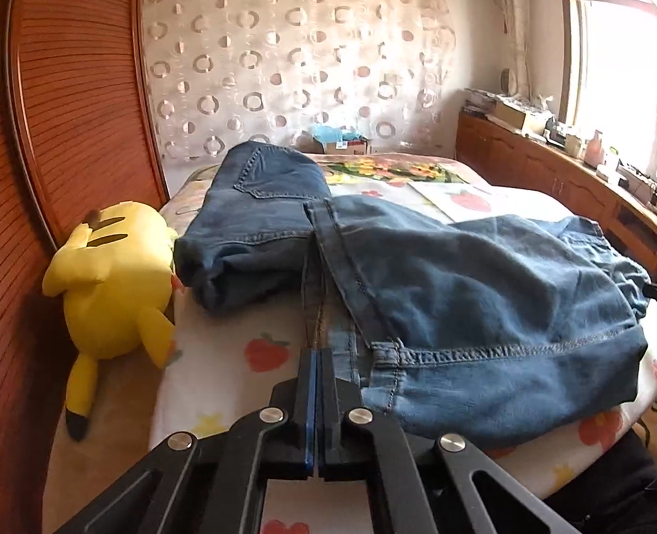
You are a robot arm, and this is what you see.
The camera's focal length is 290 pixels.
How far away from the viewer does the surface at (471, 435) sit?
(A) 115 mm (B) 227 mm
A

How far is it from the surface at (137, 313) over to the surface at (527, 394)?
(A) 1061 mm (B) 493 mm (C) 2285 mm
B

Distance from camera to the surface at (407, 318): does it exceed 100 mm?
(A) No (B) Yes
B

